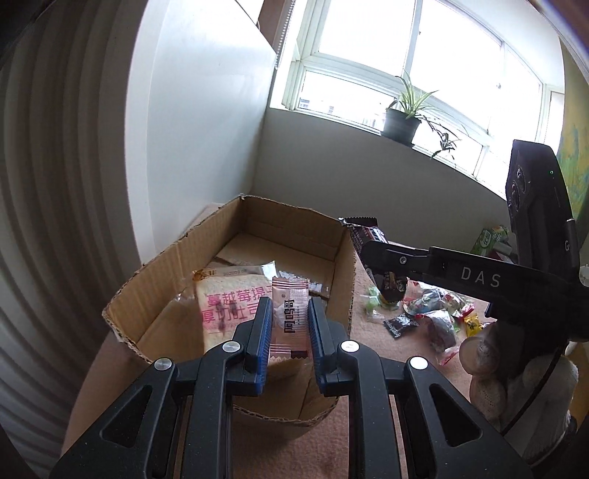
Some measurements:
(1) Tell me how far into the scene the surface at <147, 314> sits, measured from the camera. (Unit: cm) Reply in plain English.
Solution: Looking through the camera, the surface at <147, 314> is about 16.9 centimetres away.
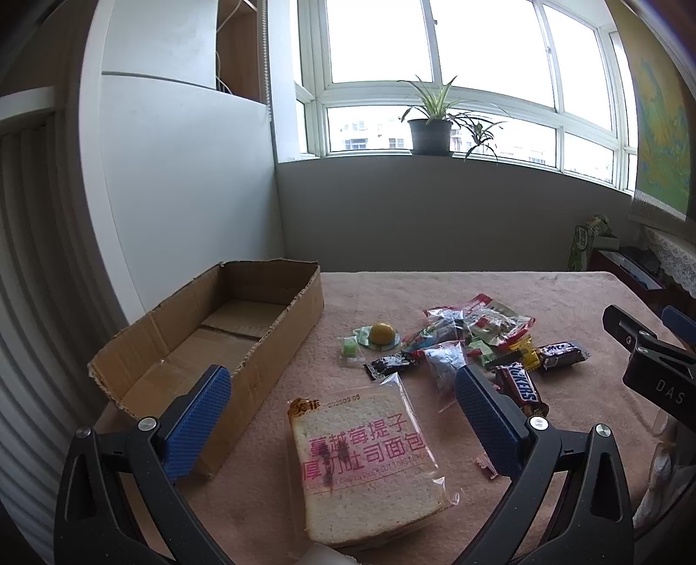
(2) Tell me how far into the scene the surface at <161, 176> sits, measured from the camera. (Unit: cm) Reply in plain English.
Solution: Looking through the camera, the surface at <161, 176> is about 31.5 centimetres away.
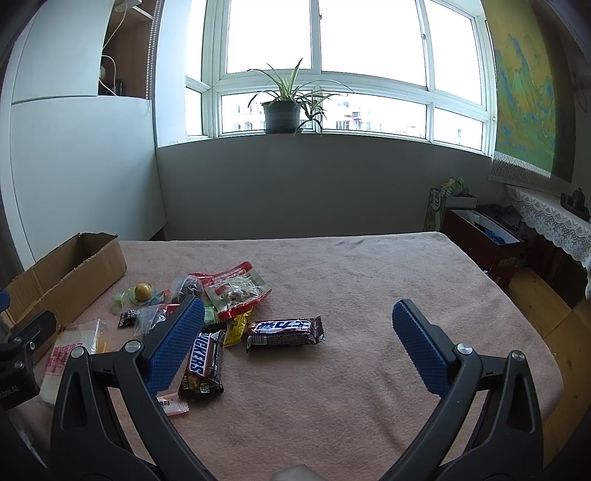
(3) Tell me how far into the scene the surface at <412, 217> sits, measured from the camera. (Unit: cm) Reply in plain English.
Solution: Looking through the camera, the surface at <412, 217> is about 88.3 centimetres away.
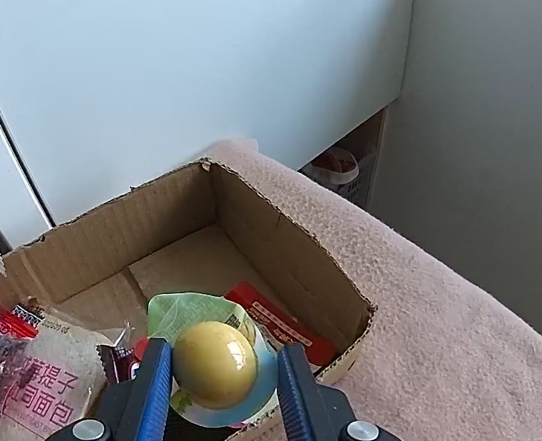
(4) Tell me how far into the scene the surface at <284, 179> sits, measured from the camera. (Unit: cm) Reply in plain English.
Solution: Looking through the camera, the surface at <284, 179> is about 35.4 centimetres away.
